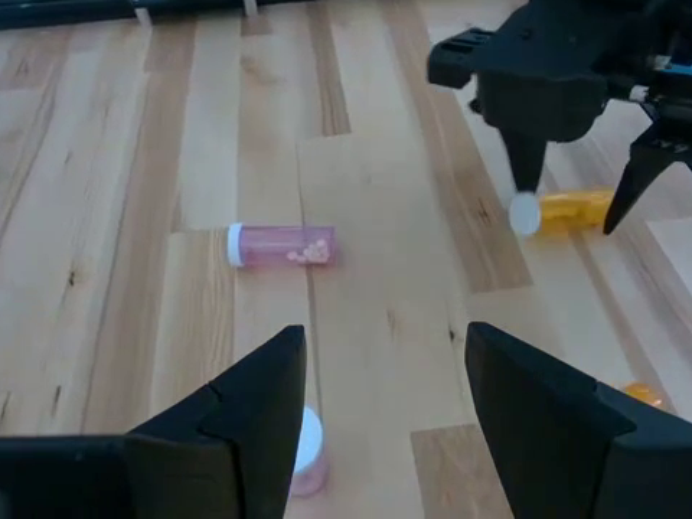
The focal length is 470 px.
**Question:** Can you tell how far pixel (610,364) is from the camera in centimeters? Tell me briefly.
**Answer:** Measured from the camera, pixel (610,364) is 24.6 cm away.

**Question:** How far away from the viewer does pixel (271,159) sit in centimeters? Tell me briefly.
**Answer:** In camera coordinates, pixel (271,159) has a depth of 34.7 cm.

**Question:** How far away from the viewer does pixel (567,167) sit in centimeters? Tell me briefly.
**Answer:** The depth of pixel (567,167) is 33.4 cm.

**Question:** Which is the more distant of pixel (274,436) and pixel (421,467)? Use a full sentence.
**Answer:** In terms of distance to the camera, between pixel (274,436) and pixel (421,467) the larger belongs to pixel (421,467).

